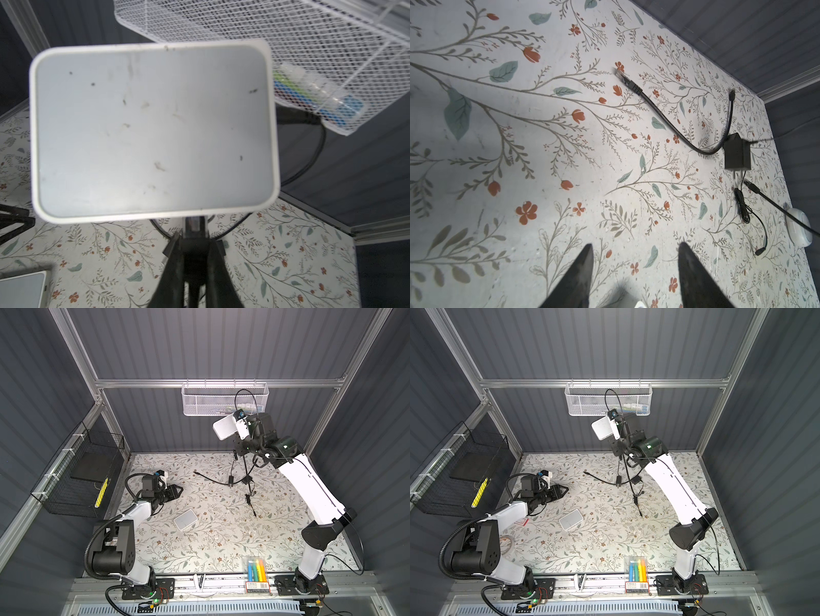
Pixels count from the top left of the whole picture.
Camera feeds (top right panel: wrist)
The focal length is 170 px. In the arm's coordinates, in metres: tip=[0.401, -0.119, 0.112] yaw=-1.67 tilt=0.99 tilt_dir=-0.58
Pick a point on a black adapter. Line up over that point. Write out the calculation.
Black adapter: at (736, 154)
Going straight down, the gripper lands at: (575, 242)
Offset right in the image ≈ 0.333 m
Offset up in the image ≈ 0.149 m
Image right, in the arm's axes = (cos(yaw), sin(yaw)) = (cos(-1.67), sin(-1.67)) = (-0.099, -0.995)
Image up, in the arm's axes = (-sin(yaw), cos(yaw)) = (0.995, -0.099)
Move = offset right × image right + offset up × image up = 0.333 × (-0.099, -0.995) + 0.149 × (0.995, -0.099) = (0.115, -0.346) m
Target = tip + move = (0.401, -0.119) + (0.115, -0.346) = (0.516, -0.465) m
Distance to move = √(0.115² + (-0.346)²) = 0.365 m
Lined up before the move (within 0.02 m)? 0.365 ≥ 0.02, so no
